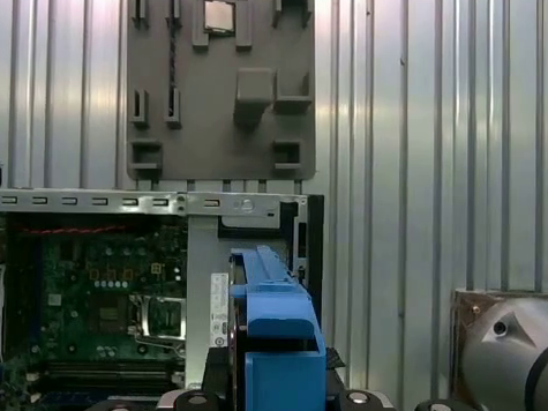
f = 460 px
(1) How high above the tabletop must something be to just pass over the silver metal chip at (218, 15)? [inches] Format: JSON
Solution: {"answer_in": 0.8}
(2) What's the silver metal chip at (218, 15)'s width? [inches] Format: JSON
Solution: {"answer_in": 1.3}
